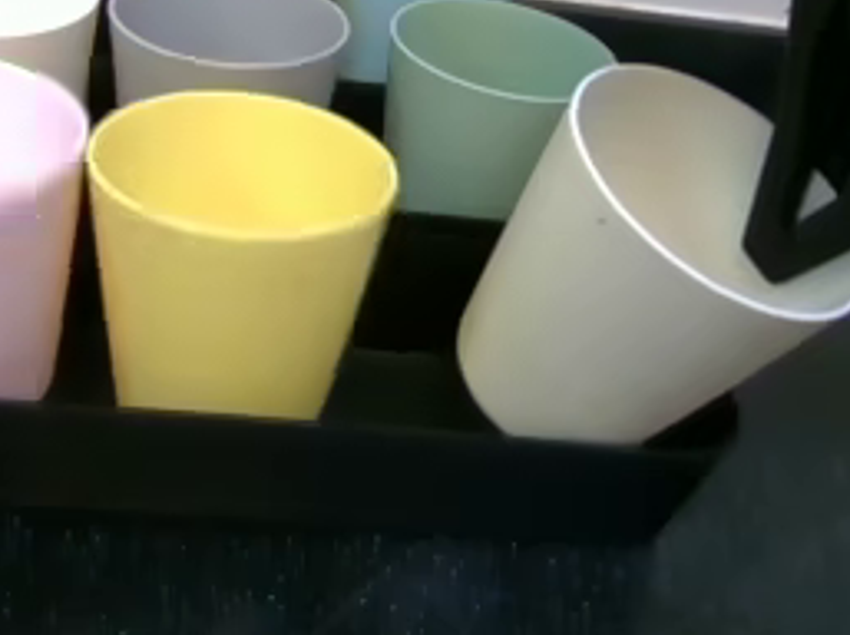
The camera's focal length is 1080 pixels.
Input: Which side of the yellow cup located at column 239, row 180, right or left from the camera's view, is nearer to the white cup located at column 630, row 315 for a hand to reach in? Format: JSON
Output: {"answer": "right"}
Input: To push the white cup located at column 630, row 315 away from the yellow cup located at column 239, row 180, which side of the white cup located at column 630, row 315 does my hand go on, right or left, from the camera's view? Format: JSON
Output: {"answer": "left"}
